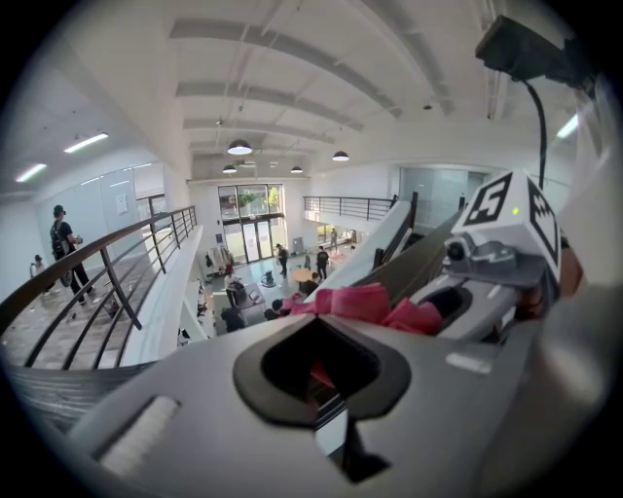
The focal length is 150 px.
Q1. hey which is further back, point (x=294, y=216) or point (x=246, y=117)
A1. point (x=294, y=216)

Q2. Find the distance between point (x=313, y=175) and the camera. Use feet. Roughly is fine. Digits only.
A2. 24

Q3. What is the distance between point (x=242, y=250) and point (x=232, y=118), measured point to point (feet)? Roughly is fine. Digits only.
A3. 20

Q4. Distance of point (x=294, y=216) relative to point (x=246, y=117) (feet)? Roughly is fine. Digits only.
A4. 19

